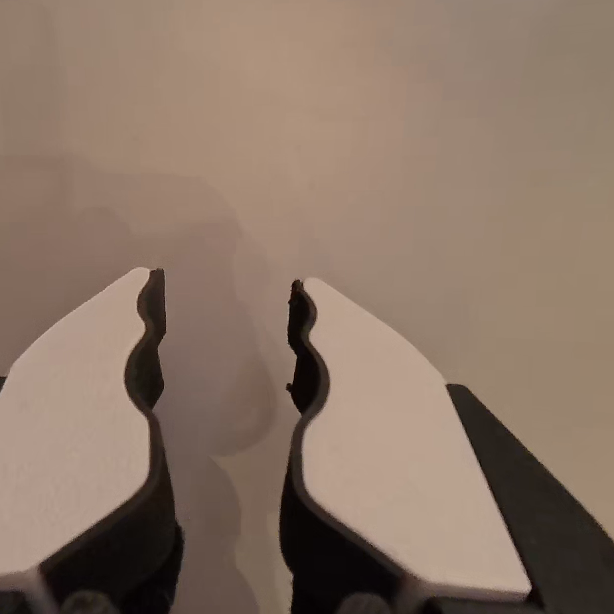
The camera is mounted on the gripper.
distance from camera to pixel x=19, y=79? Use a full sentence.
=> Pixel x=19, y=79 has a depth from the camera of 17 centimeters.
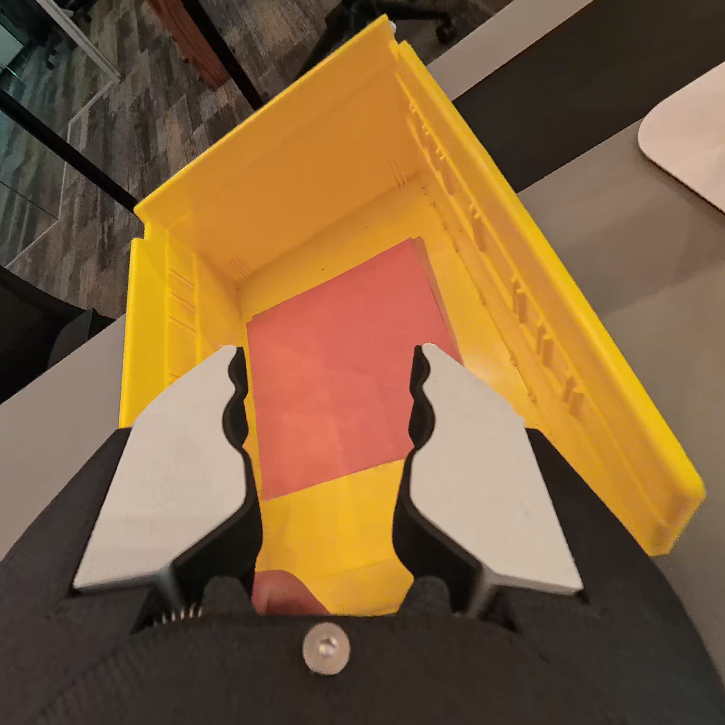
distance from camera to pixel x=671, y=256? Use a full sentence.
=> Pixel x=671, y=256 has a depth from the camera of 22 centimeters.
